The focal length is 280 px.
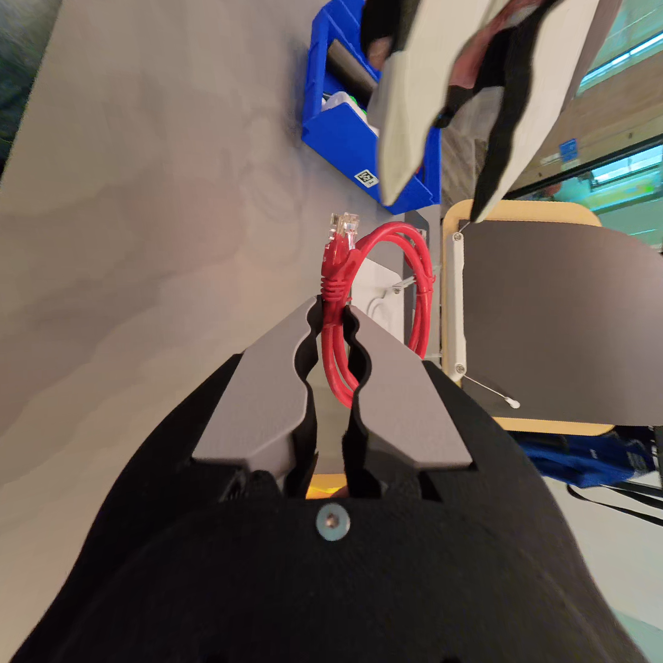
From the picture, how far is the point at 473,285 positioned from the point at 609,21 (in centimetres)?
29.9

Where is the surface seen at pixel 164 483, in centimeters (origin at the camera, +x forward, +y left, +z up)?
(5.9, 3.5, -3.2)

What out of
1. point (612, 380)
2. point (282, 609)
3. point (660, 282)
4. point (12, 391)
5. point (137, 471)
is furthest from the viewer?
point (660, 282)

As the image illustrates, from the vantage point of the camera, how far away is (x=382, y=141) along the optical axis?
128mm

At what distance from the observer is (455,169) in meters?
2.81

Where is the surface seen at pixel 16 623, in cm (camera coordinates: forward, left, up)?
(20.6, 23.3, -21.6)

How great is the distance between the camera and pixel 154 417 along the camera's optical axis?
0.28 meters

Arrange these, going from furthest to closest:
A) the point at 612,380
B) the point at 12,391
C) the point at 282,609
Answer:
1. the point at 612,380
2. the point at 12,391
3. the point at 282,609

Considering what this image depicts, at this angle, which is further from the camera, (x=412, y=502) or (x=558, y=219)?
(x=558, y=219)

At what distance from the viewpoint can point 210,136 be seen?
34.2 cm

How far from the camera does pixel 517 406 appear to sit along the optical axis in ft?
1.22

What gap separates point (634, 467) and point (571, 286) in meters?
1.67

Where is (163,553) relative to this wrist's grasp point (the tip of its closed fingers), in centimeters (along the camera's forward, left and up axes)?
(-10.7, 2.8, -5.1)

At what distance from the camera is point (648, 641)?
3101 mm

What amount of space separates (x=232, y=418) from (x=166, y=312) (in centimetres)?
26.8

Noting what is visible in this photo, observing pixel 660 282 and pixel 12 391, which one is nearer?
pixel 12 391

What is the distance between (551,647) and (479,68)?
0.23 metres

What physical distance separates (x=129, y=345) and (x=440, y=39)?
31.3cm

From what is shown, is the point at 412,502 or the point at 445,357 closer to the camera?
the point at 412,502

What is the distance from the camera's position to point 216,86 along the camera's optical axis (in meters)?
0.35

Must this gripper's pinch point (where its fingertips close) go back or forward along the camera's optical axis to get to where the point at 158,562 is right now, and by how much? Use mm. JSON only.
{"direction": "back", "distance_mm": 108}

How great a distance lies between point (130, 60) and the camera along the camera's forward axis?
0.949ft

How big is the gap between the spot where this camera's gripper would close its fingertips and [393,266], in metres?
0.49

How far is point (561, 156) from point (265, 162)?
3.92m

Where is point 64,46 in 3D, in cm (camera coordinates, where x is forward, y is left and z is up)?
(25.4, 24.3, 26.0)

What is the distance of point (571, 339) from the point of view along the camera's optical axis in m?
0.39

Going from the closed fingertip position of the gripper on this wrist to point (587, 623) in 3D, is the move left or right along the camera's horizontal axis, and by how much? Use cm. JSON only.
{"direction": "right", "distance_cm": 3.7}
